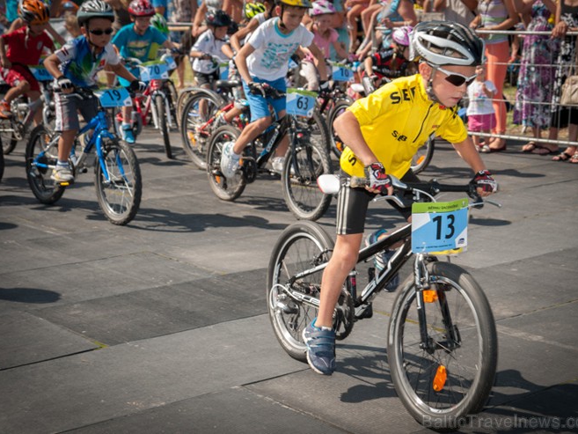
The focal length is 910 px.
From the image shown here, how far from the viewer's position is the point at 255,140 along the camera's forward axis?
33.6 ft

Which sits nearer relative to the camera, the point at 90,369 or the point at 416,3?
the point at 90,369

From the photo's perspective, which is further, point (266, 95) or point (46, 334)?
point (266, 95)

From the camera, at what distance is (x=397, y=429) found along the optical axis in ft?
15.3

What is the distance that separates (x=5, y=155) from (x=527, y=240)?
8.58m

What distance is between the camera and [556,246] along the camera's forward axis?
8.23 meters

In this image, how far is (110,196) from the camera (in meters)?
9.63

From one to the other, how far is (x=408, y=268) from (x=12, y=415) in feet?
12.5

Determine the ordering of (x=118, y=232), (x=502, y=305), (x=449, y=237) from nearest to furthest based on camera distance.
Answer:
(x=449, y=237) → (x=502, y=305) → (x=118, y=232)

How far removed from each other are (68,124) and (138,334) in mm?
4157

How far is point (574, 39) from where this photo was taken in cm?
1231

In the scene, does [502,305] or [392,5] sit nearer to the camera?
[502,305]

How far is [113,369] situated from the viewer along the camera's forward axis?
5.49 metres

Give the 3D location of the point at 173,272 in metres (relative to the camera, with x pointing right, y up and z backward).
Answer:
(-0.96, -0.46, -7.59)

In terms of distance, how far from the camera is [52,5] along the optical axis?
20263mm

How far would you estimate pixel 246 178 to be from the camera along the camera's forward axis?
400 inches

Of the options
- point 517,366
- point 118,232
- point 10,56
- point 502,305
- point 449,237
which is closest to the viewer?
point 449,237

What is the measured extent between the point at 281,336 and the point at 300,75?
9200 millimetres

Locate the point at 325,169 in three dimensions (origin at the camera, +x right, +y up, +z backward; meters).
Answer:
(0.37, 0.47, -9.06)

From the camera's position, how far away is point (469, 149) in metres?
5.26

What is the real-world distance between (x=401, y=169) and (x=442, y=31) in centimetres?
91

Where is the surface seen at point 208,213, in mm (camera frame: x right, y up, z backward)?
(-876, 38, -9872)

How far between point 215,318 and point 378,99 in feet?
7.34
